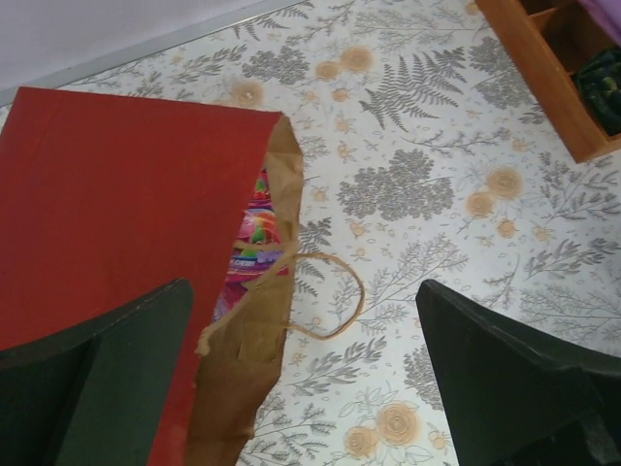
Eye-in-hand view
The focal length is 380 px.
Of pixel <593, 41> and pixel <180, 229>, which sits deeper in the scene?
pixel <593, 41>

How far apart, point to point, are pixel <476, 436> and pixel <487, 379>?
1.8cm

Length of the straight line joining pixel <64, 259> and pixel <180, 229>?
9.3cm

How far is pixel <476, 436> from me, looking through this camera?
9.9cm

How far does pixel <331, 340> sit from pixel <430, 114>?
29.3cm

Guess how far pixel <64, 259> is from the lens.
27.1cm

